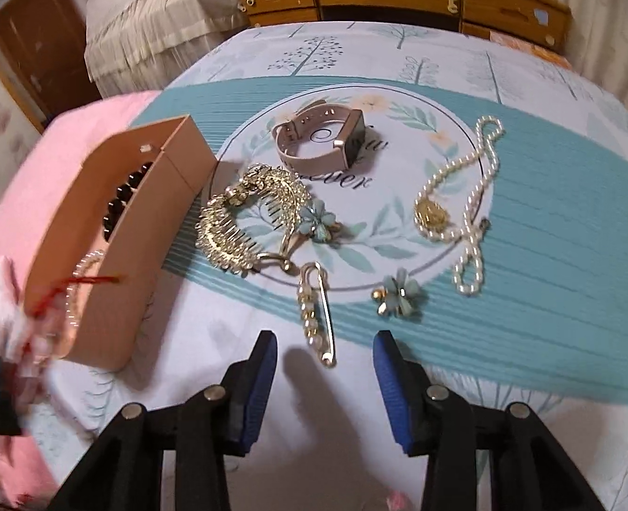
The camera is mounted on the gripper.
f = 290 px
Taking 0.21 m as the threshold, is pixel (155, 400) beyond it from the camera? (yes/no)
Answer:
no
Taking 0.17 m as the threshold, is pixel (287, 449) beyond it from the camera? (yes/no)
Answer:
no
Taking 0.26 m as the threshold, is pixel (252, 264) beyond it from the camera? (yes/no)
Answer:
no
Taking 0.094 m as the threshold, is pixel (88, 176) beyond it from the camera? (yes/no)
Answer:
yes
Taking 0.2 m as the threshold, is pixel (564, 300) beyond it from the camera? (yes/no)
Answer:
no
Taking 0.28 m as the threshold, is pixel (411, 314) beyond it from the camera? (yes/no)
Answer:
no
